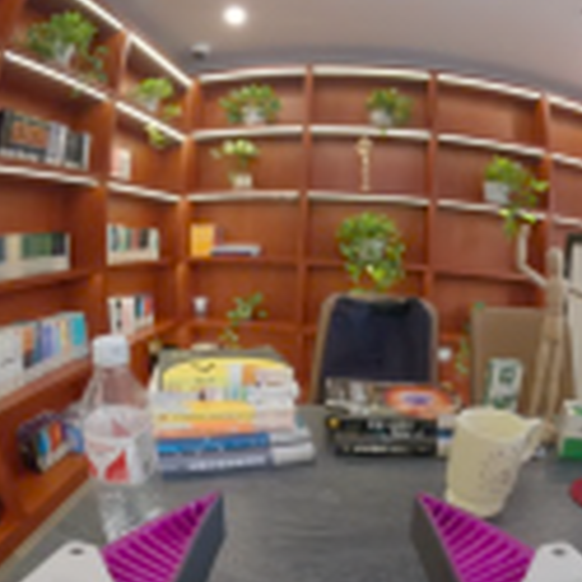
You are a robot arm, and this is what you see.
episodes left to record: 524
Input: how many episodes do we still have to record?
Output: There are 524 episodes left to record.
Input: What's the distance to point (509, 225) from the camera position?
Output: 2.23 m
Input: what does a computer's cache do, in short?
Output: It keeps frequently used data close at hand so it can be accessed faster.
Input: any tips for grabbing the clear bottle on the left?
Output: Grip it gently around the body, since thin plastic can crush if squeezed hard.
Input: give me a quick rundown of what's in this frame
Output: A wrist or gripper camera view of a dark table with stacked books, a clear plastic bottle and a cream mug, with a dark chair and wooden shelves of books and plants behind.
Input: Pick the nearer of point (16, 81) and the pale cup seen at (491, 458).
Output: the pale cup seen at (491, 458)
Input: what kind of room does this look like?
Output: It looks like a study or small library with reddish-brown wooden shelving along the walls.
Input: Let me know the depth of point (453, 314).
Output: 2.58 m
